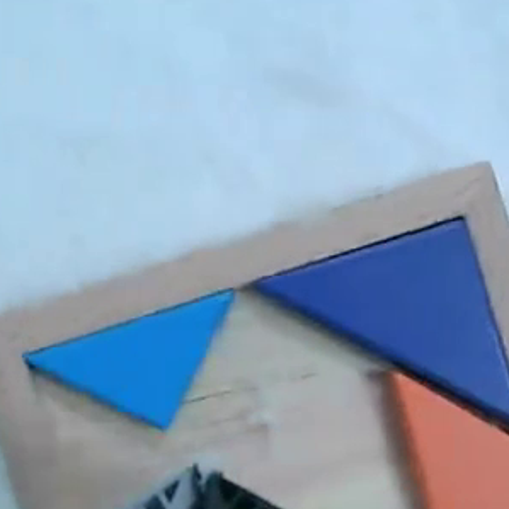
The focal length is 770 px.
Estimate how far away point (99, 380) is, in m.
0.166
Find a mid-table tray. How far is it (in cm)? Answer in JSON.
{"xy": [298, 445], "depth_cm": 17.3}
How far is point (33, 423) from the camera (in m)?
0.170
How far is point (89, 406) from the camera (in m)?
0.172
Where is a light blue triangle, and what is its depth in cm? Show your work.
Position in the image: (138, 358)
Edges: (127, 321), (162, 427)
Size in pixels = sqrt((162 - 127)^2 + (427 - 321)^2) = 112 px
True size: about 2.4 cm
Depth = focal length * true size / size in pixels = 770 * 2.4 / 112 = 16.5 cm
